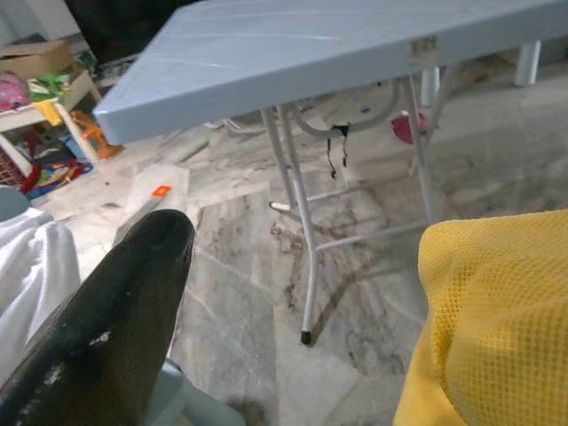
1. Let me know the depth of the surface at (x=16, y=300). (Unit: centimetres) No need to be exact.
41 centimetres
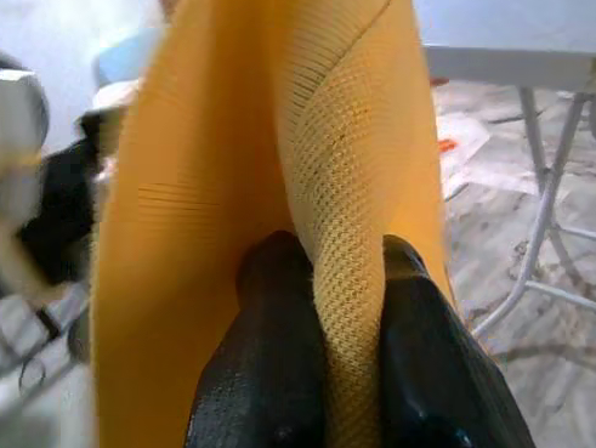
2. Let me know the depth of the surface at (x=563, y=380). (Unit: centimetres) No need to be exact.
92 centimetres
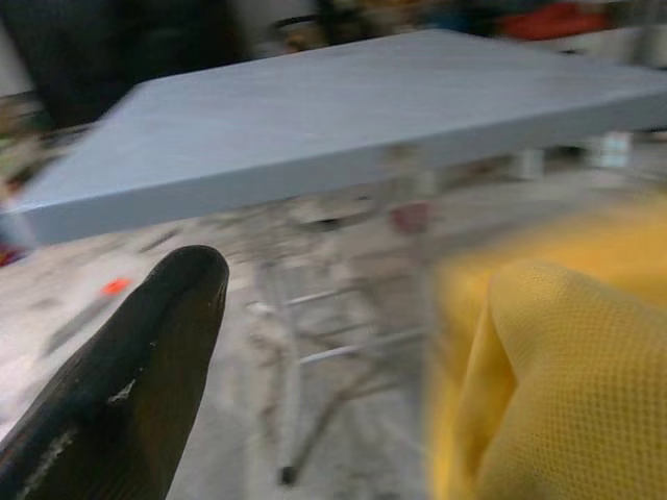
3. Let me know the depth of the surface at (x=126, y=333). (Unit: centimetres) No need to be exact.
6 centimetres
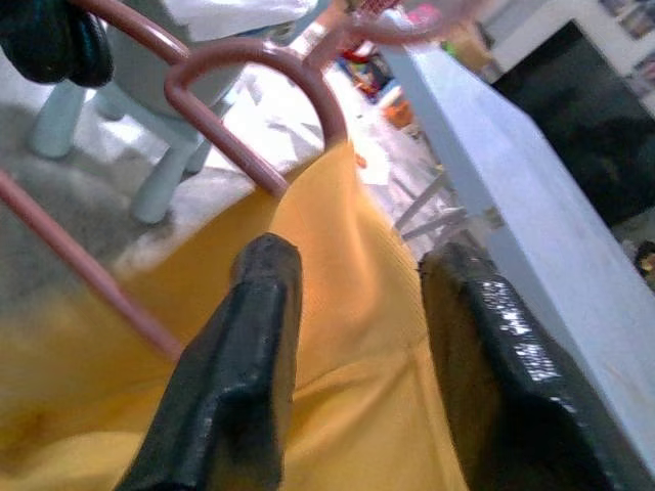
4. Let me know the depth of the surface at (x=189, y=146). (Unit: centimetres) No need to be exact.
84 centimetres
